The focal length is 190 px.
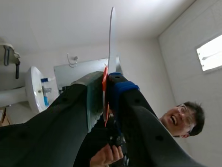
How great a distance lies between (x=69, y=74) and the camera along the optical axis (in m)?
2.476

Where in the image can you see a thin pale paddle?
(112, 42)

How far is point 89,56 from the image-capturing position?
2430 mm

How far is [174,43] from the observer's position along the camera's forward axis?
2227mm

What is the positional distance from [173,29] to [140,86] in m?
0.837

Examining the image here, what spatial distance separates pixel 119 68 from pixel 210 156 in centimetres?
150.2

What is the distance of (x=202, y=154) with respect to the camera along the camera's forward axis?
2137mm

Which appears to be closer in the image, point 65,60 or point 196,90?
point 196,90

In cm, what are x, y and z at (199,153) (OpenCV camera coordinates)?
(106.5, 84.7, 220.0)

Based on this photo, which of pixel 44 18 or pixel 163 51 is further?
pixel 163 51

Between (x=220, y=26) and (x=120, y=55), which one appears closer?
(x=220, y=26)

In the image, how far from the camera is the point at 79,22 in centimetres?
181.3

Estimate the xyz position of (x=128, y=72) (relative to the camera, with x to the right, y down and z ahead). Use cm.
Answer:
(23.5, -14.3, 246.2)

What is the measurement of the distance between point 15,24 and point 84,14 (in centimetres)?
59.6

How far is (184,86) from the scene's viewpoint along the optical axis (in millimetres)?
2228

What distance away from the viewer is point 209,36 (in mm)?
1701

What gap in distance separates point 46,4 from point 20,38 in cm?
60.7

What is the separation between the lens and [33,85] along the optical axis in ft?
6.579
